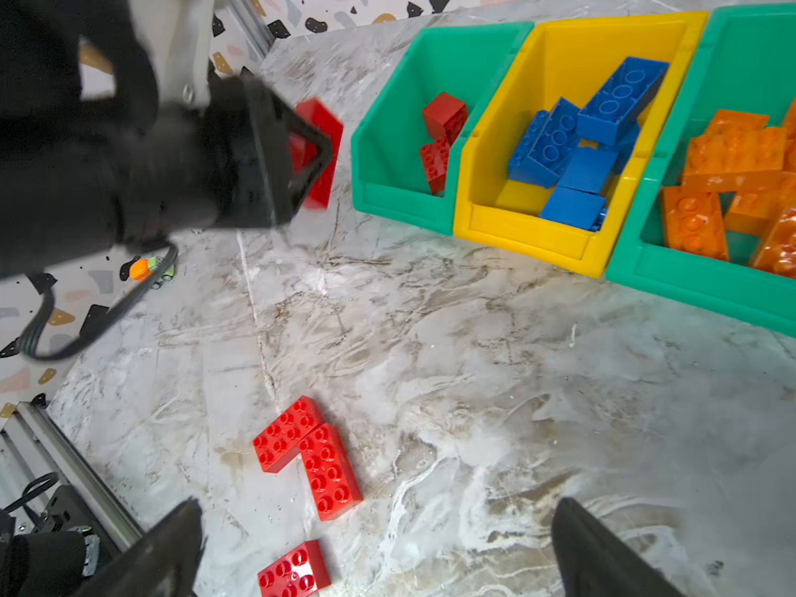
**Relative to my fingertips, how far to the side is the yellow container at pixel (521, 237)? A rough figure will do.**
11 centimeters right

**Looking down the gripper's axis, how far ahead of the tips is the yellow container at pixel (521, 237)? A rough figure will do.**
approximately 21 centimeters

